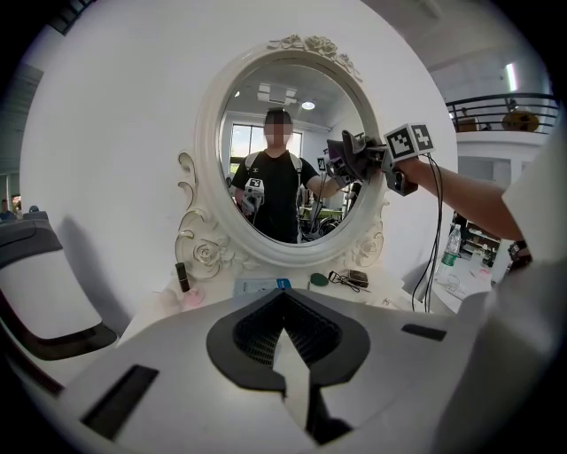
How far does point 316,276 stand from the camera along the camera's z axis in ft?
1.254

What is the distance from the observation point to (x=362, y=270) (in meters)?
0.420

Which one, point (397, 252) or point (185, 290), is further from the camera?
point (397, 252)

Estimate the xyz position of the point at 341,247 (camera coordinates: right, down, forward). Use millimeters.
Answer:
(175, 67, 379)

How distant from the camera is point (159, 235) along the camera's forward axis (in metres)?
0.258

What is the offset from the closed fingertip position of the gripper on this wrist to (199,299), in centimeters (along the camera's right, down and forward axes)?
(-20.4, 11.9, 15.0)

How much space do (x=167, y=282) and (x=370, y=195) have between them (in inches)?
25.61

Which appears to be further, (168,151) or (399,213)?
(399,213)

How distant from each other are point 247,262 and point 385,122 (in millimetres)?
611

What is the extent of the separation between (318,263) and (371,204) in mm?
248

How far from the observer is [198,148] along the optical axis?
0.229m

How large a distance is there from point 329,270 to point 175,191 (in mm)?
466

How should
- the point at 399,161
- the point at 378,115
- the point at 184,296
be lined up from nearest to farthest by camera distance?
the point at 399,161 < the point at 184,296 < the point at 378,115

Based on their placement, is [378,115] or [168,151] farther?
[378,115]

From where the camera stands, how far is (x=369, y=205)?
0.372m

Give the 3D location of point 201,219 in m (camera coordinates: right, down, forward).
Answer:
(-0.184, -0.014, 0.273)

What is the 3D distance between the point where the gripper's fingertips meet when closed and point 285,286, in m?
0.256

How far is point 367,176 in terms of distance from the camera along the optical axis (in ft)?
1.151

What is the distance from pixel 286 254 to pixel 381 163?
0.344 metres

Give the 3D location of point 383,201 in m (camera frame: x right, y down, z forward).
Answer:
(0.331, -0.079, 0.379)

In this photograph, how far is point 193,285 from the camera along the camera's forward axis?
0.286 m

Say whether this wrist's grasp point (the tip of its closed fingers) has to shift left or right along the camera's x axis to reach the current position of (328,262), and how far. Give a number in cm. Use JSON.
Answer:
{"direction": "right", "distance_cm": 13.0}

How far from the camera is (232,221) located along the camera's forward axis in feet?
0.946

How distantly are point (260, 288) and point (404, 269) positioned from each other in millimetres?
716

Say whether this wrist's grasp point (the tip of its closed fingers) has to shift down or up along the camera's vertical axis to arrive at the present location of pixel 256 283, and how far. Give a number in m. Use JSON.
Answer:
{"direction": "down", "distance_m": 0.102}

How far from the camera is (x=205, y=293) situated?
282mm

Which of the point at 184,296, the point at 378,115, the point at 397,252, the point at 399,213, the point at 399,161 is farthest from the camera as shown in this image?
the point at 397,252
